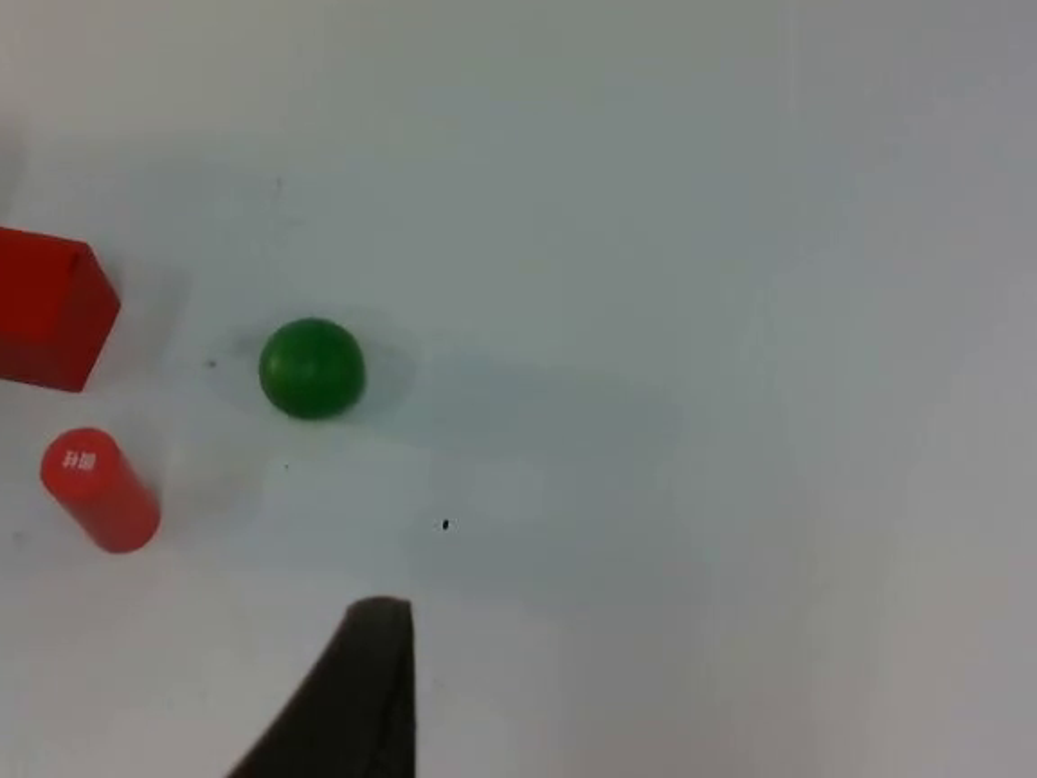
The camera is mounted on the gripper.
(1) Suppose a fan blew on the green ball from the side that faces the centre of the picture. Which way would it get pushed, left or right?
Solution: Left
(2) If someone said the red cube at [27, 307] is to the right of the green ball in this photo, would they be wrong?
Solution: Yes
